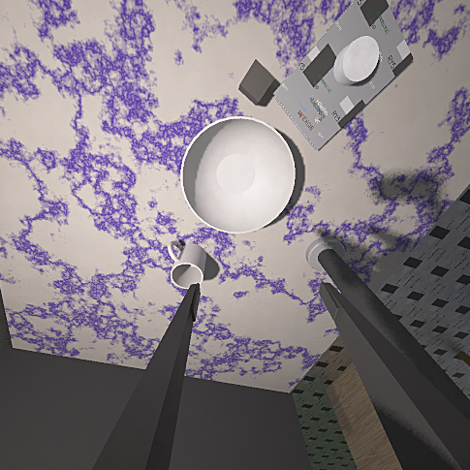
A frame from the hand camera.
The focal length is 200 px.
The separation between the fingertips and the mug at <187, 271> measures 40.3 cm.
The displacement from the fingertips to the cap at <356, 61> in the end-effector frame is 17.2 cm to the right, 16.6 cm up and 30.7 cm forward.
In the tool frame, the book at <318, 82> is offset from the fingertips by 13.0 cm to the right, 14.5 cm up and 33.5 cm forward.
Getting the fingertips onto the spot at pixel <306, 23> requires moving 10.2 cm to the right, 22.2 cm up and 35.0 cm forward.
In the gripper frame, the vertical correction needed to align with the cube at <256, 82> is 14.0 cm up.
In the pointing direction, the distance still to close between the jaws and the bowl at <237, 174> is 33.8 cm.
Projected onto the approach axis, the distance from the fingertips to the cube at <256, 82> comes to 30.7 cm.
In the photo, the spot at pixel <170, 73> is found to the left of the gripper.
